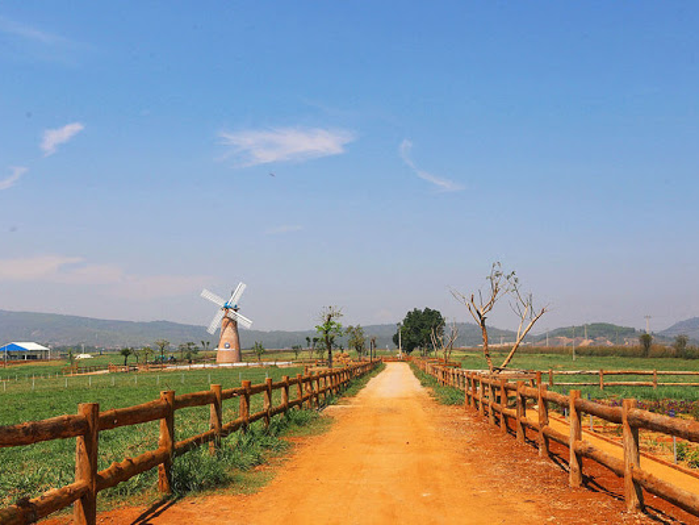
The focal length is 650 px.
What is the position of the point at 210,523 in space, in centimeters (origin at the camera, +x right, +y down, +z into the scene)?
(-166, 313, 790)

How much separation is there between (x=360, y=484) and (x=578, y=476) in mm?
3261

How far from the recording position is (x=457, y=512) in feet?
26.7

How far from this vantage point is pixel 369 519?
7869 mm

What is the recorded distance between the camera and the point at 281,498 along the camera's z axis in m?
9.16

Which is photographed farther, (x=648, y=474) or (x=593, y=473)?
(x=593, y=473)

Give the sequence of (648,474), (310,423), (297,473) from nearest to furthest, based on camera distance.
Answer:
(648,474) < (297,473) < (310,423)

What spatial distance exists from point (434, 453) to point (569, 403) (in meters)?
3.52

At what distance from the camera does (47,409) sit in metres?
30.4

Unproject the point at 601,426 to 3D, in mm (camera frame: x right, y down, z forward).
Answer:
(7476, 4890, 19155)

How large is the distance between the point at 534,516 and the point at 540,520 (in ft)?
0.64

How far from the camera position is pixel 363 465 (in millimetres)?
11551

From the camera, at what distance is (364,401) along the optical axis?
1028 inches

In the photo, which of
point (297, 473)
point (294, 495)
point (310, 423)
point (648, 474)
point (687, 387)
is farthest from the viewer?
point (687, 387)

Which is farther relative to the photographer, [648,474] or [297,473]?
[297,473]

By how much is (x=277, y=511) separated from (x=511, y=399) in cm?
1685

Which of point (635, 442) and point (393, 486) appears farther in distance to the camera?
point (393, 486)

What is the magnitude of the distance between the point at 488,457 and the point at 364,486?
360 centimetres

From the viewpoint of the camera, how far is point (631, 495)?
7.89 meters

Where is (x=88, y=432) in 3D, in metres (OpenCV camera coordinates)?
(-2.82, 1.84, 7.16)

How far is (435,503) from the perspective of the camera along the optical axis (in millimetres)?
8622

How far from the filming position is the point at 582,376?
4836 centimetres

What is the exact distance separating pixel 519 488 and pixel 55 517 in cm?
627
